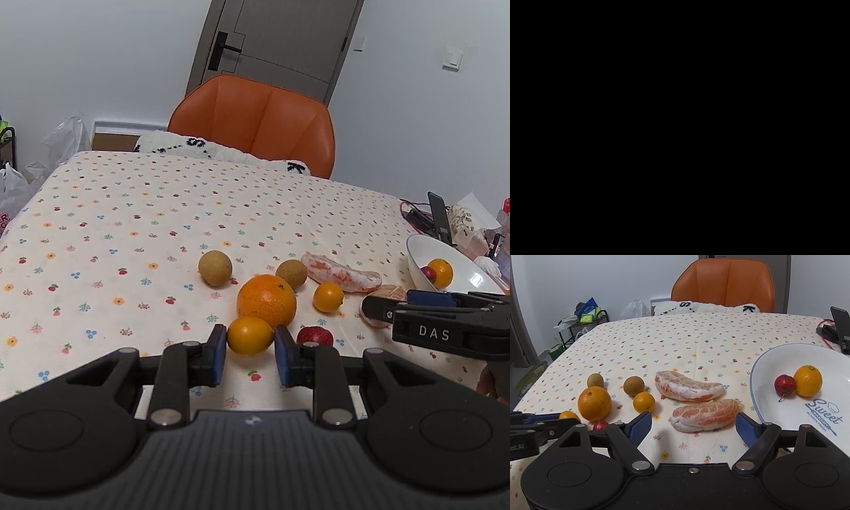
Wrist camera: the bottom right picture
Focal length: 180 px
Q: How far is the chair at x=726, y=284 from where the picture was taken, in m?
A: around 0.735 meters
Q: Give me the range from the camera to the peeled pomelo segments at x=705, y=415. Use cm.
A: around 16.1 centimeters
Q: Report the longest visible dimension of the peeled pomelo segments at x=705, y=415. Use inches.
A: around 2.8 inches
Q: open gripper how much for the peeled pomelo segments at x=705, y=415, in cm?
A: around 2.8 centimeters
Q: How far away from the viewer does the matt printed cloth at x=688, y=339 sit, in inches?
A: around 13.5 inches
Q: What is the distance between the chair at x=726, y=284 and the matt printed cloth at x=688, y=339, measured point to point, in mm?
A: around 542 millimeters
